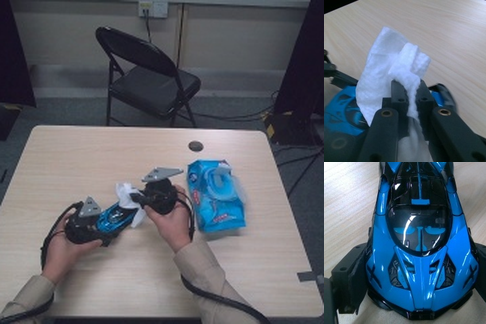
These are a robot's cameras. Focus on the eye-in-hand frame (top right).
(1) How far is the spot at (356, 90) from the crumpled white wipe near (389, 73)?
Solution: Straight line: 1.1 inches.
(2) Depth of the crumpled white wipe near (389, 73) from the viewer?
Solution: Around 3.6 inches.
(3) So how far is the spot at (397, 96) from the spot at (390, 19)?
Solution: Best guess: 11.5 inches.
